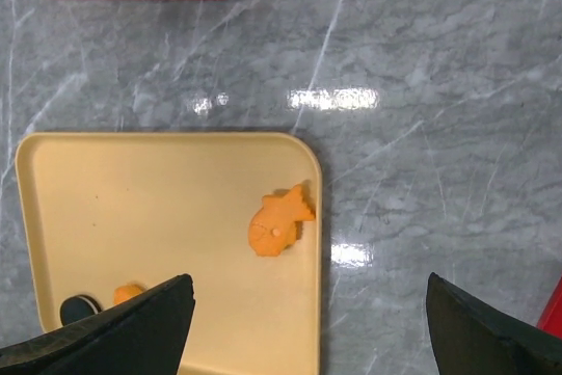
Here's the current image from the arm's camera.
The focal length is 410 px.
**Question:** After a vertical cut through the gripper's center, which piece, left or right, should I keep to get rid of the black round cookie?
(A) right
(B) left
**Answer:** (A) right

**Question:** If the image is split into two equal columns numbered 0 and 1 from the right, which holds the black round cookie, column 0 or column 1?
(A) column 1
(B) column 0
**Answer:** (A) column 1

